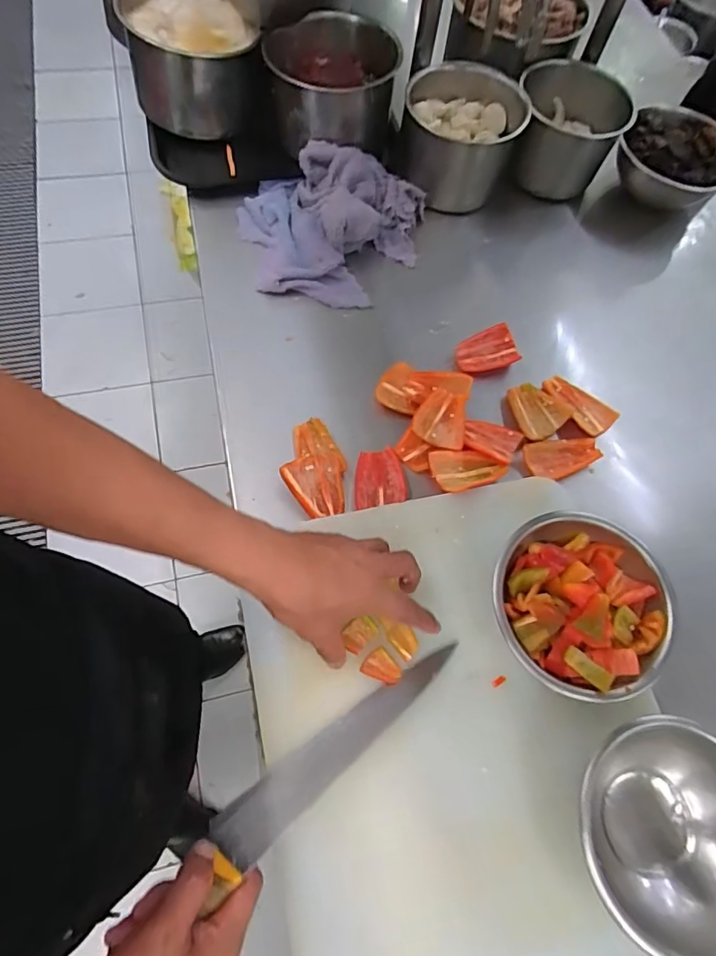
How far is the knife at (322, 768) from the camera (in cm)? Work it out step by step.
Opposite edges: (456, 643), (201, 913)
Actual span across the view: about 28.4 cm
Span in pixels = sqrt((456 - 201)^2 + (913 - 643)^2) = 371 px
Focal length: about 520 px
Distance = focal length * actual span / span in pixels = 520 * 28.4 / 371 = 39.8 cm
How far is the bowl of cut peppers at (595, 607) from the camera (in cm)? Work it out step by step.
Opposite edges: (586, 513), (586, 701)
Actual span across the view: about 16.7 cm
Span in pixels = 701 - 513 = 188 px
Distance = focal length * actual span / span in pixels = 520 * 16.7 / 188 = 46.2 cm
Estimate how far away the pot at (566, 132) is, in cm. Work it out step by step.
Opposite edges: (563, 59), (563, 202)
Actual span across the view: about 20.1 cm
Span in pixels = 202 - 59 = 143 px
Distance = focal length * actual span / span in pixels = 520 * 20.1 / 143 = 73.1 cm
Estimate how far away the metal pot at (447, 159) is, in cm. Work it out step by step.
Opposite edges: (461, 61), (461, 215)
Actual span across the view: about 20.4 cm
Span in pixels = 215 - 61 = 154 px
Distance = focal length * actual span / span in pixels = 520 * 20.4 / 154 = 68.9 cm
